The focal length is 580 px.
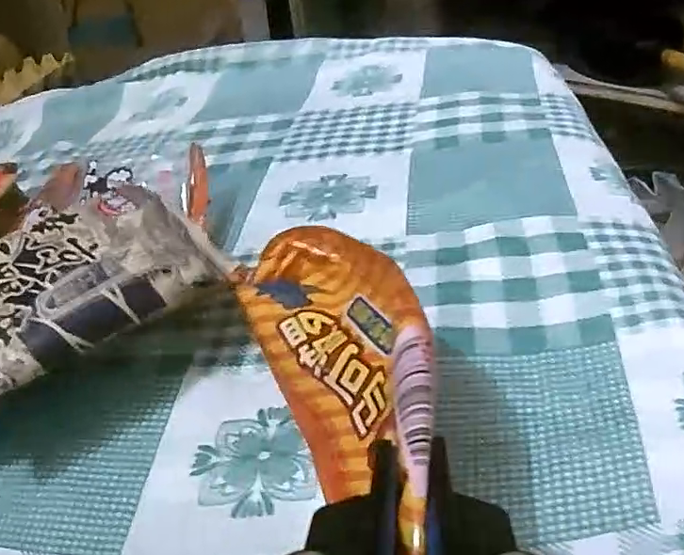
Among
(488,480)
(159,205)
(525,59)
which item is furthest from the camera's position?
(525,59)

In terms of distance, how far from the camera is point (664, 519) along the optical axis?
13.8 centimetres

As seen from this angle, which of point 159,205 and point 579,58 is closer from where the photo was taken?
point 159,205

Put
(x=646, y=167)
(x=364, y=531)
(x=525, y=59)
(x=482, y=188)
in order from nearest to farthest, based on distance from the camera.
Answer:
(x=364, y=531) → (x=482, y=188) → (x=525, y=59) → (x=646, y=167)

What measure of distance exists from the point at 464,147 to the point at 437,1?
60.5 cm

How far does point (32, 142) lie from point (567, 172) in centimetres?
40.3

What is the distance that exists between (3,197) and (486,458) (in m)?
0.251

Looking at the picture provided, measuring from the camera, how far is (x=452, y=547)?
0.268ft

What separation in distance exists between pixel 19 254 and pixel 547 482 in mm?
213

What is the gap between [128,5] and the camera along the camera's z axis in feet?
2.430

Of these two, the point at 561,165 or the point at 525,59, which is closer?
the point at 561,165

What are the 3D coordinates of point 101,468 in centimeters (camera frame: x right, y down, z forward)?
(-8.6, 6.6, 18.4)

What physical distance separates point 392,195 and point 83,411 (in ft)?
0.583

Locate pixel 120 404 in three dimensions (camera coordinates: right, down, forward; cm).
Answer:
(-8.5, 4.7, 20.6)

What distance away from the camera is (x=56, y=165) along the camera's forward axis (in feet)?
1.231

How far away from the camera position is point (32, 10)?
770mm

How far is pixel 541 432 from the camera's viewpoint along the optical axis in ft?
0.565

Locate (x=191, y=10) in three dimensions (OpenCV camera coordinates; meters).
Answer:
(-0.208, -0.357, 0.704)

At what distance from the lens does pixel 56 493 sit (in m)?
0.177

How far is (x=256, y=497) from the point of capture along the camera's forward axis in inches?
6.69

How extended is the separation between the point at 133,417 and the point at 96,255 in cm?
6.7

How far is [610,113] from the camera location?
2.942 feet

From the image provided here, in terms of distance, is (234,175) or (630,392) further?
(234,175)
